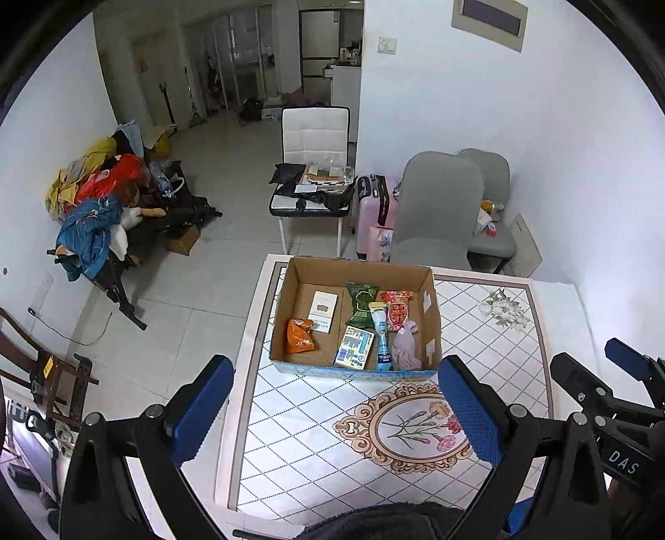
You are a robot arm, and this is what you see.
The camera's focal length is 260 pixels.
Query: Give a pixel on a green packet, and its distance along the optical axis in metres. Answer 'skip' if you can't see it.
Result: (360, 303), 0.603 metres
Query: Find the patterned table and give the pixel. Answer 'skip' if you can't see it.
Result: (315, 432)
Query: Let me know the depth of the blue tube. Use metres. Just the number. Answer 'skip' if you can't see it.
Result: 0.554
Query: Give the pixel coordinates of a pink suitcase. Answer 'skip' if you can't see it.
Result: (374, 216)
